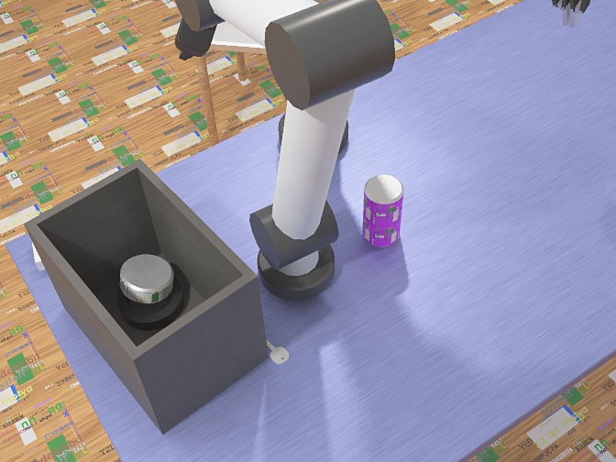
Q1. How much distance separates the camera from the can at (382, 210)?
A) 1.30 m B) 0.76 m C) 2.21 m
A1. A) 1.30 m

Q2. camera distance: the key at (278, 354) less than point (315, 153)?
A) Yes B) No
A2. B) No

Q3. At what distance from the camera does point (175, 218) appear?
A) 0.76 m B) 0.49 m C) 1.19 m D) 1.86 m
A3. C) 1.19 m

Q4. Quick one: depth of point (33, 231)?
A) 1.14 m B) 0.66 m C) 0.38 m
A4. A) 1.14 m

